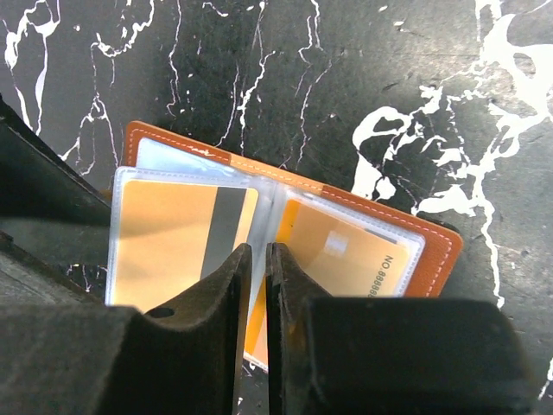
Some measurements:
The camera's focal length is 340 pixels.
**Question:** Along the viewing direction, how far away is pixel (479, 40) (millimetres)? Digits only.
**Answer:** 111

**Question:** Judging by depth only, is pixel (245, 30) nearer to the viewer than pixel (278, 270)?
**Answer:** No

**Question:** For my depth test, please say which of pixel (512, 207) and pixel (303, 166) is the farther object.
**Answer:** pixel (303, 166)

**Question:** Can you tell how far pixel (335, 52) is from the camera (millimetres)? Digits only.
**Answer:** 129

**Question:** Find the distance between pixel (486, 34) and the camera. Report lengths in millimetres. Digits only.
**Answer:** 110

**Question:** How far off is pixel (512, 207) from pixel (335, 52) (millimetres)? Digits only.
**Answer:** 86

